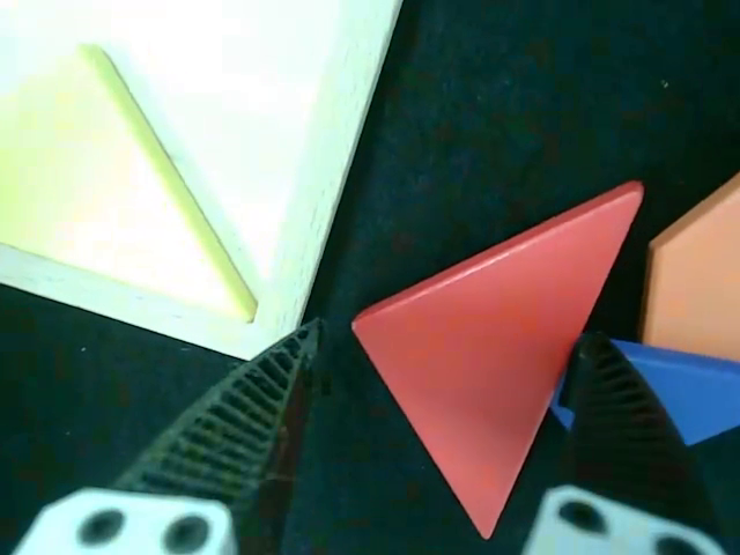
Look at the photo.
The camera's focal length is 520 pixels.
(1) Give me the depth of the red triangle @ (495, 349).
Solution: 12.2 cm
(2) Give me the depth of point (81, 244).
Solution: 12.6 cm
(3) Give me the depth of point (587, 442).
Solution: 9.0 cm
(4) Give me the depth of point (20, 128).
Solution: 11.9 cm
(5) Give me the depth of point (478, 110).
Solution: 11.7 cm
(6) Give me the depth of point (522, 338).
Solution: 12.1 cm
